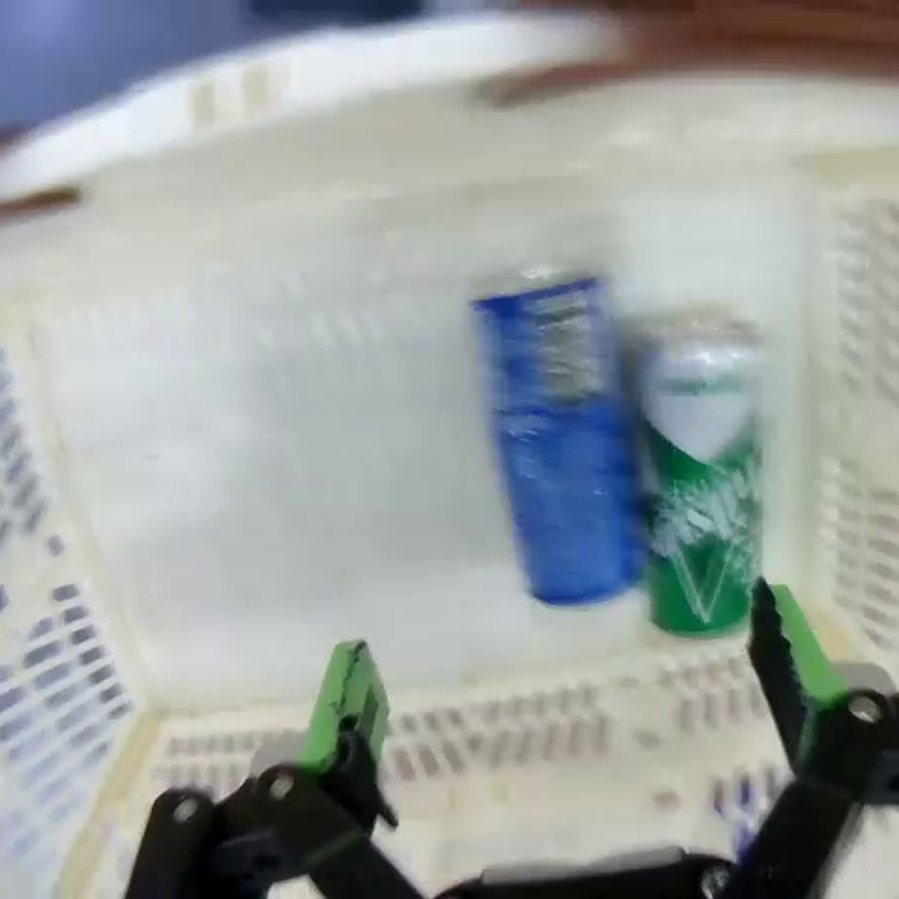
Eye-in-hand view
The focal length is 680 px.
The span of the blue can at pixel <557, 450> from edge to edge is 5.6 cm.
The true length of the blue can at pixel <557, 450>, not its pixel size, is 13.7 cm.
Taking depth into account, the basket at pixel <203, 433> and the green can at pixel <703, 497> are 21.6 cm apart.
